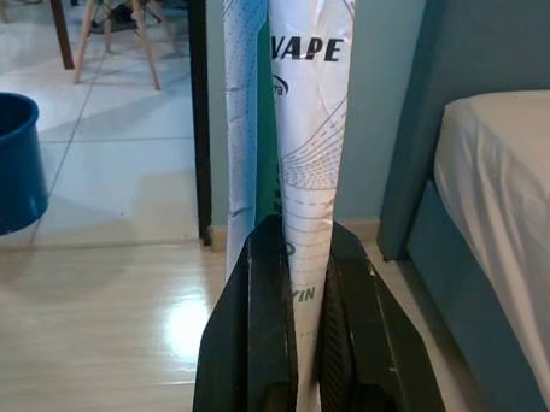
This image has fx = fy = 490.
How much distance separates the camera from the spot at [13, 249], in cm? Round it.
about 115 cm
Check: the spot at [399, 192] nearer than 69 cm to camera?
no
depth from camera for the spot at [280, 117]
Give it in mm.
about 67 mm
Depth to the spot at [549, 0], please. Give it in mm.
about 835 mm
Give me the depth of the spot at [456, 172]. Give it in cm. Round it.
about 85 cm
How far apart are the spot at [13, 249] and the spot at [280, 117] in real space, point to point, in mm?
about 1256 mm
